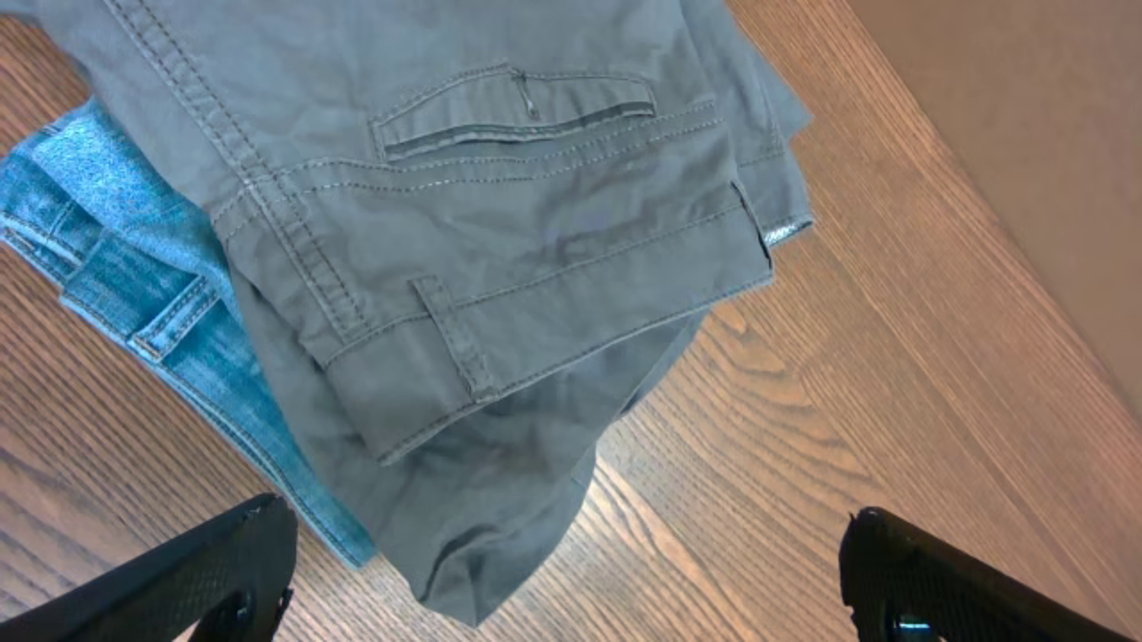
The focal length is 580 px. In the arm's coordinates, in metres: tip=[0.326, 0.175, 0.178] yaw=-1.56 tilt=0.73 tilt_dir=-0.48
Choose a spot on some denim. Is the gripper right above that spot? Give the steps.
Denim: at (109, 232)
Where the gripper would land: (440, 474)
Error right in the image ≈ -0.114 m
Error up in the image ≈ 0.081 m
Image right, in the arm's axes = (cos(yaw), sin(yaw)) = (cos(-1.56), sin(-1.56)) = (0.011, -1.000)
Image up, in the arm's axes = (-sin(yaw), cos(yaw)) = (1.000, 0.011)
Move = error right × image right + error up × image up = -0.114 × (0.011, -1.000) + 0.081 × (1.000, 0.011) = (0.080, 0.115) m
Goal = tip + move = (0.326, 0.175) + (0.080, 0.115) = (0.406, 0.290) m
Length of the move = √(0.080² + 0.115²) = 0.140 m
Lined up (within 0.02 m)? 0.140 ≥ 0.02, so no
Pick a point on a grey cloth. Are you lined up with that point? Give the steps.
Grey cloth: at (493, 181)
Where the gripper would land: (440, 474)
Error right in the image ≈ 0.014 m
Error up in the image ≈ 0.108 m
Image right, in the arm's axes = (cos(yaw), sin(yaw)) = (cos(-1.56), sin(-1.56)) = (0.011, -1.000)
Image up, in the arm's axes = (-sin(yaw), cos(yaw)) = (1.000, 0.011)
Move = error right × image right + error up × image up = 0.014 × (0.011, -1.000) + 0.108 × (1.000, 0.011) = (0.108, -0.013) m
Goal = tip + move = (0.326, 0.175) + (0.108, -0.013) = (0.434, 0.162) m
Length of the move = √(0.108² + (-0.013)²) = 0.109 m
Lined up (within 0.02 m)? 0.109 ≥ 0.02, so no
